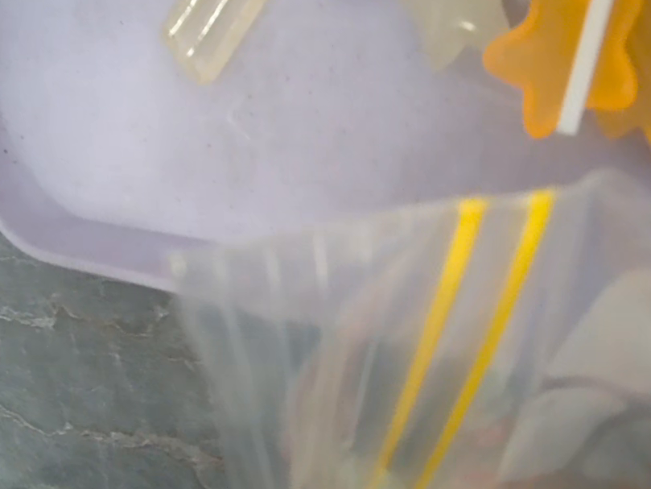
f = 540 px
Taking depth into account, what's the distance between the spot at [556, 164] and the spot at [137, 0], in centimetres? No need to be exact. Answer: 10 centimetres
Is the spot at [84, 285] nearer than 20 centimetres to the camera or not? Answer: yes
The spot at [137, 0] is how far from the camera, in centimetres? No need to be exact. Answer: 13 centimetres
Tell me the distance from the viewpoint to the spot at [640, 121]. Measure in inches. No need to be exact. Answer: 3 inches
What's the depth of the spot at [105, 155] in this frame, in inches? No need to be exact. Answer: 6 inches
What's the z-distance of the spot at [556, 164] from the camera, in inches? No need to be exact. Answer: 4 inches
